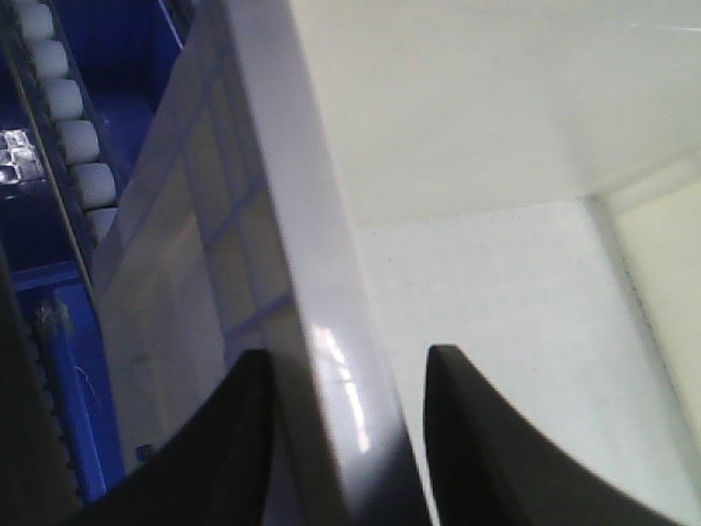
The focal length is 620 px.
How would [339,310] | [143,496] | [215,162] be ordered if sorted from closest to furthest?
[143,496]
[339,310]
[215,162]

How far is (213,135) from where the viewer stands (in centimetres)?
13.7

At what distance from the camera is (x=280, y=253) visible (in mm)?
109

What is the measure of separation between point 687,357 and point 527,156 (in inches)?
7.92

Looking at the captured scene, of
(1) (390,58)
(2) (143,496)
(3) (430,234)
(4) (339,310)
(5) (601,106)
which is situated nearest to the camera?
(2) (143,496)

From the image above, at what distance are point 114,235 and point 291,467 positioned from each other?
19.3cm

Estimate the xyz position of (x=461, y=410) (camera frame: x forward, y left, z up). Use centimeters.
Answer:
(9.4, -1.6, -2.2)

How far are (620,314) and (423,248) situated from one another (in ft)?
0.523

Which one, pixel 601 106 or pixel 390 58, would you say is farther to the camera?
pixel 601 106

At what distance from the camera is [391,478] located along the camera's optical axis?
0.253 ft

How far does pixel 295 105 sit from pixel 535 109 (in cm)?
17.3

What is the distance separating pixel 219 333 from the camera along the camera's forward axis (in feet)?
0.534

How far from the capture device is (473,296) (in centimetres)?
37.6

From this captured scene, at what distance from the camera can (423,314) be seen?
35.2cm

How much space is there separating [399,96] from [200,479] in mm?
163

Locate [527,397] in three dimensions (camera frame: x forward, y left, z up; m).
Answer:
(0.370, -0.102, -0.078)

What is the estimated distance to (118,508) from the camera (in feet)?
0.229

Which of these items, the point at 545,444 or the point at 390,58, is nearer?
the point at 545,444

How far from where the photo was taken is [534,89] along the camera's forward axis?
23.9cm

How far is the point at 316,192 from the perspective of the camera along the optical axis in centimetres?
11.1

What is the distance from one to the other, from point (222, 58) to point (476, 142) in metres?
0.177

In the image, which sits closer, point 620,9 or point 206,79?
point 206,79

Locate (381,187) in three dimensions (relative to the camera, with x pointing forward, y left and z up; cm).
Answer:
(30.8, -1.5, 3.7)
